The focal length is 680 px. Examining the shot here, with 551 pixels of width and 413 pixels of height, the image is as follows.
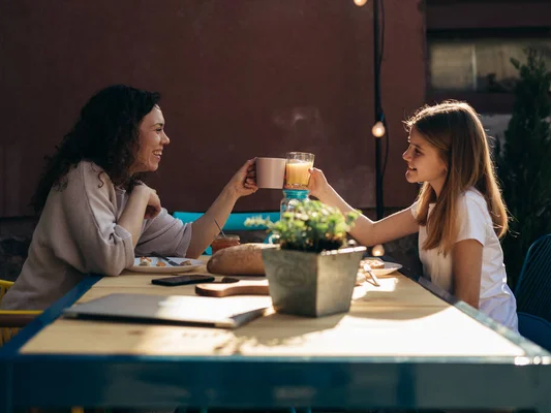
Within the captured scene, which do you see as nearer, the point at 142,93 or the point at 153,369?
the point at 153,369

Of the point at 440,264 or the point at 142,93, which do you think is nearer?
the point at 440,264

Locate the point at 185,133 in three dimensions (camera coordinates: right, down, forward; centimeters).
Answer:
(-57, -46, 431)

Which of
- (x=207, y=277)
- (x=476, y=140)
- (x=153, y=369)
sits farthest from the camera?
(x=476, y=140)

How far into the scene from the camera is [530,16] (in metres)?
4.53

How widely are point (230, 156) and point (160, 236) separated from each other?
1682 mm

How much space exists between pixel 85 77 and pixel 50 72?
224 mm

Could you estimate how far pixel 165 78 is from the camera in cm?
431

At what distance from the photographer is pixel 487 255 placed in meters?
2.22

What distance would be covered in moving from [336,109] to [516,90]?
1.09 metres

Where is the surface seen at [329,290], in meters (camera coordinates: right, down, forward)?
(0.11, 0.17, 1.39)

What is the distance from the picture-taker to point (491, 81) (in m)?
4.55

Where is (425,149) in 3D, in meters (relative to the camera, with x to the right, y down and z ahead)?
(0.53, -0.20, 2.39)

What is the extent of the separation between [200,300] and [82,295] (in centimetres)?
32

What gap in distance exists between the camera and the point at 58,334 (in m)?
1.20

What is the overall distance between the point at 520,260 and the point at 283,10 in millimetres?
2109

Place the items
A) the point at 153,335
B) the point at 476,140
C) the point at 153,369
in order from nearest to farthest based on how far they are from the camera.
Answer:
1. the point at 153,369
2. the point at 153,335
3. the point at 476,140

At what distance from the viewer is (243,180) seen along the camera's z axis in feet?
9.03

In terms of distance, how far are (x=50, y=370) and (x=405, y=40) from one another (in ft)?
12.4

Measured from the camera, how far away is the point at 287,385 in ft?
3.36

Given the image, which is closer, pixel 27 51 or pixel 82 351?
pixel 82 351

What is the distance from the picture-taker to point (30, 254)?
2.29 meters

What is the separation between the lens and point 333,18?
4.33 meters
